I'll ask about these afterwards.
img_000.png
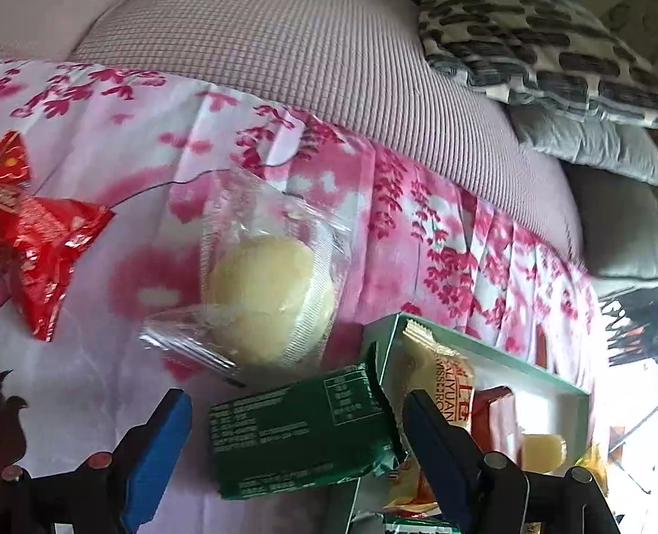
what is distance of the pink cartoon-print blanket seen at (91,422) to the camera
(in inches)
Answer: 4.1 inches
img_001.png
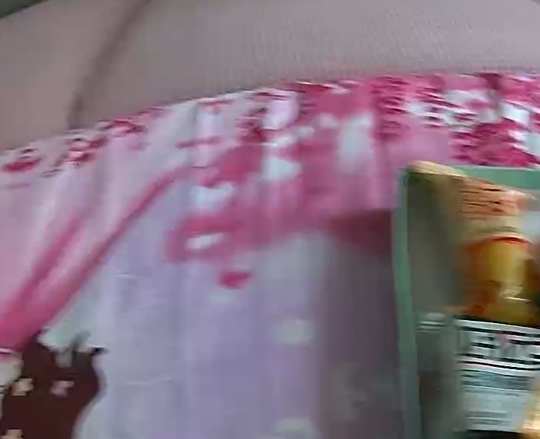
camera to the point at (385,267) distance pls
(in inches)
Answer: 9.1 inches
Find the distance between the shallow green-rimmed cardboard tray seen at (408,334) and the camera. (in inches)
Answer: 6.8 inches
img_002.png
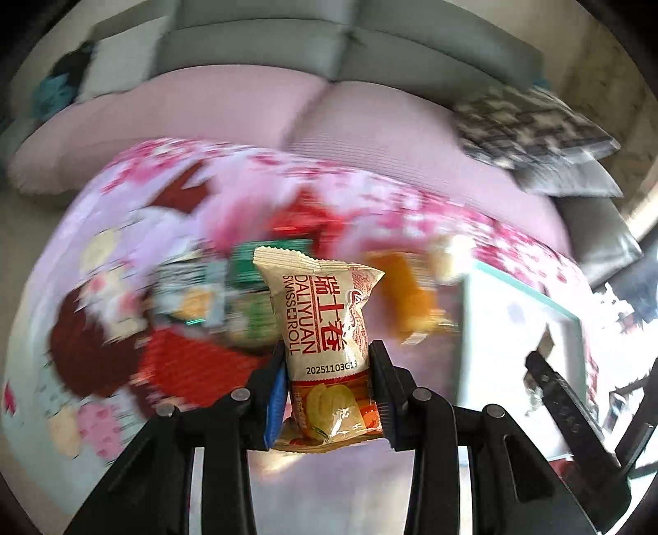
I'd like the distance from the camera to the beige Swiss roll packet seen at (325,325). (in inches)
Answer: 4.0 inches
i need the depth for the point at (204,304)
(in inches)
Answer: 8.0 inches
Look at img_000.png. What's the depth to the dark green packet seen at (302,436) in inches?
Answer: 4.5 inches
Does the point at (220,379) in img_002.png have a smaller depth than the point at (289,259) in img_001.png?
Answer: yes
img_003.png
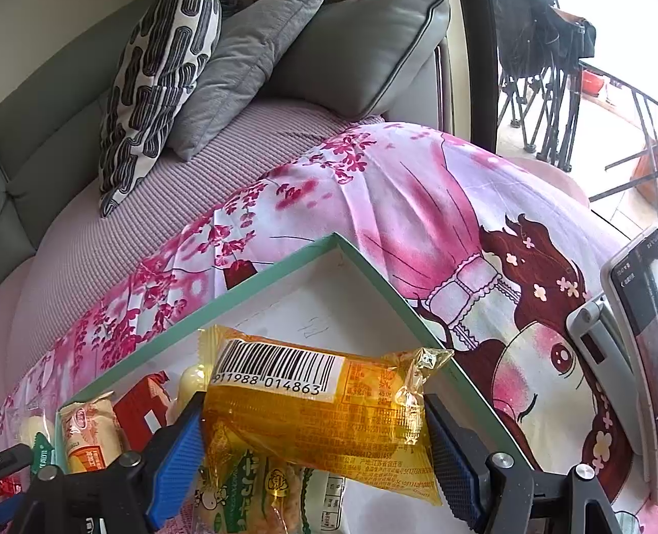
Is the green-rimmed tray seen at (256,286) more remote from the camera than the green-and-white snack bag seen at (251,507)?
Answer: yes
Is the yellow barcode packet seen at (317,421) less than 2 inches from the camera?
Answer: no
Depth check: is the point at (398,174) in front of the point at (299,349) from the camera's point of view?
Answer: no
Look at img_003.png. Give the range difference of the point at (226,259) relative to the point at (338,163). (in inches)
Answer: -2.0 inches
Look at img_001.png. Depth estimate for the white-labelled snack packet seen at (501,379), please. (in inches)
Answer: 5.6 inches
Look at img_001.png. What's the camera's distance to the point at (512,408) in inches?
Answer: 5.3 inches
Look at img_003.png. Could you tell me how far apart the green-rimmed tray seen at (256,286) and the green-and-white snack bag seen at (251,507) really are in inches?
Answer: 5.8 inches
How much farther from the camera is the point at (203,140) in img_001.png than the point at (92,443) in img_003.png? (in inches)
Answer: 7.0 inches
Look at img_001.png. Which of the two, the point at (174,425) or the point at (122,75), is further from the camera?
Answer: the point at (122,75)
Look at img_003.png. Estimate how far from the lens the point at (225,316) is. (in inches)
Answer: 8.5 inches
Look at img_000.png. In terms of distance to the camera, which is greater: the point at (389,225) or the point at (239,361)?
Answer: the point at (389,225)
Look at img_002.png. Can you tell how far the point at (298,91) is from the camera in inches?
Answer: 21.4 inches
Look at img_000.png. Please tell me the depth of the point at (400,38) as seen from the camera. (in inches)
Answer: 13.2 inches
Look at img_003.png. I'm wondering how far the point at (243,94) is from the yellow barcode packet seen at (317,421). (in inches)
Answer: 19.8 inches
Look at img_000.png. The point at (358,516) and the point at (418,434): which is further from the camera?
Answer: the point at (358,516)
